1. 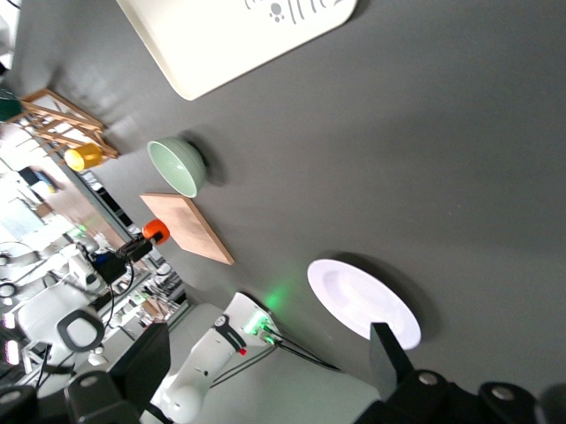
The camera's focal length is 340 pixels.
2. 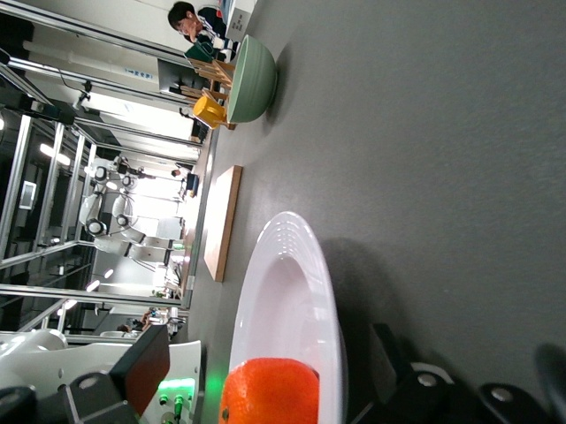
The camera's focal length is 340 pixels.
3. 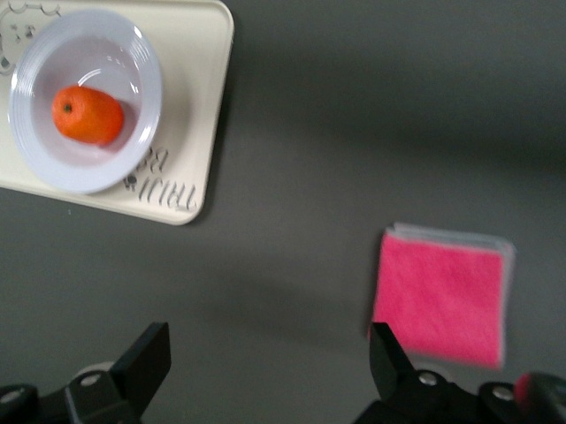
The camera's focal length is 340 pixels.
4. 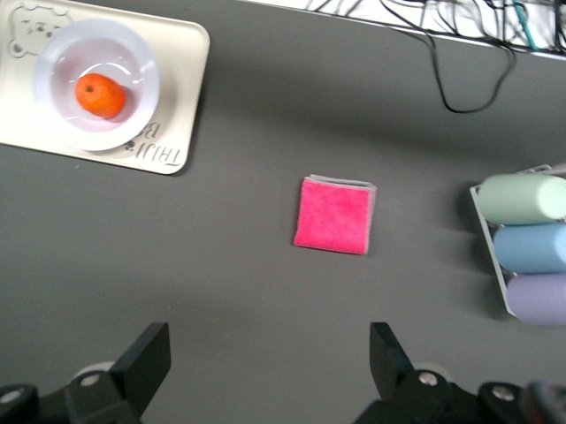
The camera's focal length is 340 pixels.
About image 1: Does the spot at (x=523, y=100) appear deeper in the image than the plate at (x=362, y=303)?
No.
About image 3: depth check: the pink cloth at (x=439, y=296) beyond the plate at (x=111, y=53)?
No.
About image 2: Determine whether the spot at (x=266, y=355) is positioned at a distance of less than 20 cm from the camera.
No.
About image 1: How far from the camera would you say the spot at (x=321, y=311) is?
The spot at (x=321, y=311) appears at a camera distance of 81.7 cm.
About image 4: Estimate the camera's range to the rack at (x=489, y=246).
The rack at (x=489, y=246) lies at roughly 55.2 cm from the camera.
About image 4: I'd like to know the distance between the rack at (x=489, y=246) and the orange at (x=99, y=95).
The real-world distance between the rack at (x=489, y=246) and the orange at (x=99, y=95) is approximately 67.5 cm.
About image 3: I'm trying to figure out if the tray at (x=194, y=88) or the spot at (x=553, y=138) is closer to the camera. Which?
Of the two, the tray at (x=194, y=88) and the spot at (x=553, y=138), the one nearest the camera is the spot at (x=553, y=138).
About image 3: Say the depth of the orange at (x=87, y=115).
The camera is separated from the orange at (x=87, y=115) by 38.2 cm.
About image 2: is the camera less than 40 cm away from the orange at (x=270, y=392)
Yes.
